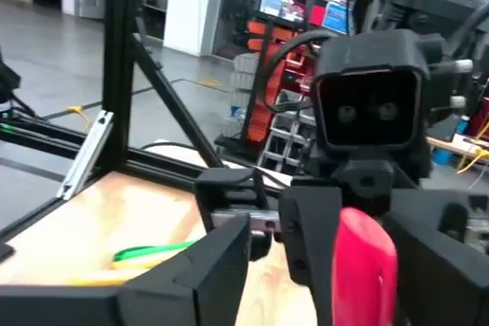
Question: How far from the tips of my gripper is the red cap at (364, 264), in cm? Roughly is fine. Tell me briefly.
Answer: 4 centimeters.

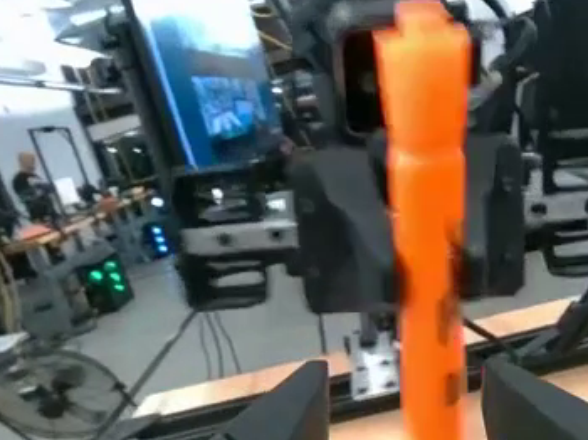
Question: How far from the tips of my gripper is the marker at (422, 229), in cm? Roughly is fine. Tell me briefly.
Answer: 4 centimeters.

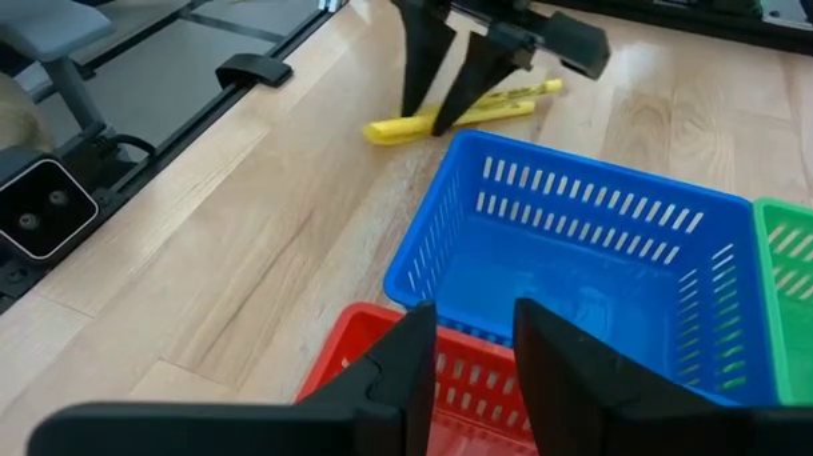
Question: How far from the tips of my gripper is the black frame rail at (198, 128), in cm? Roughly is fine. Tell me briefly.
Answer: 29 centimeters.

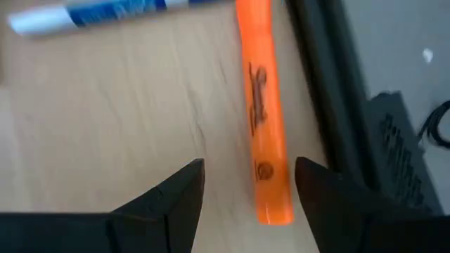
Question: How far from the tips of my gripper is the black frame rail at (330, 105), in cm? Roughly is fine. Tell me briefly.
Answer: 5 centimeters.

